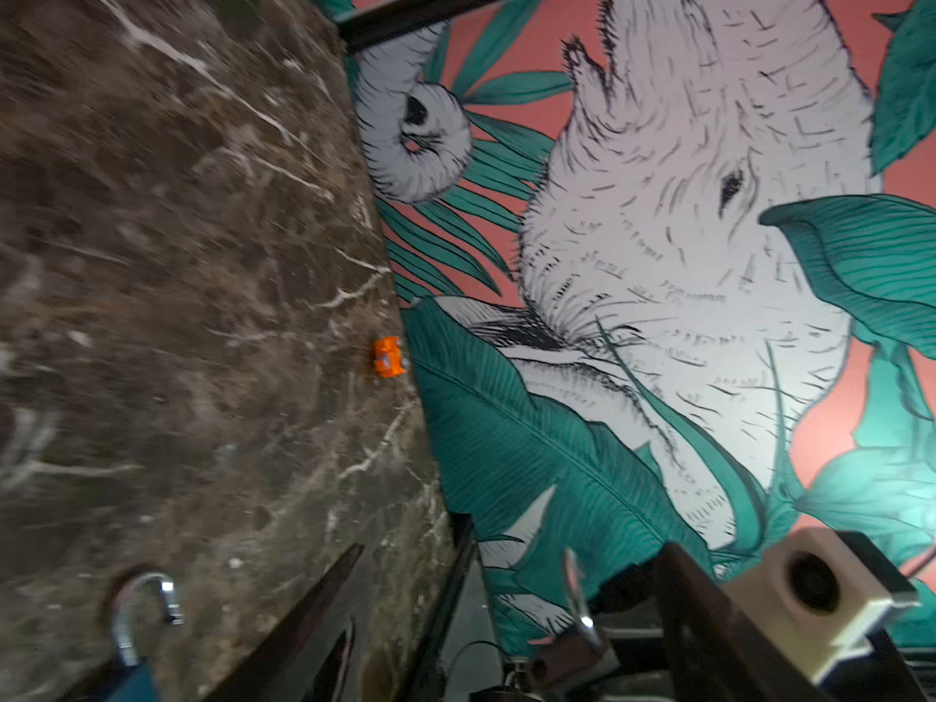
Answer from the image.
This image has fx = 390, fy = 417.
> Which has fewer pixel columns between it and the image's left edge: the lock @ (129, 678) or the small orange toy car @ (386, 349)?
the lock
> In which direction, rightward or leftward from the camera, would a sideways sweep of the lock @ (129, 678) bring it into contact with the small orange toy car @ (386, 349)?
rightward
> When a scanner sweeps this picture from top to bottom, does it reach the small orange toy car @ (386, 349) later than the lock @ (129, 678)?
no
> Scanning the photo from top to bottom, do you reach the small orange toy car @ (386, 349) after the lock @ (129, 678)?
no
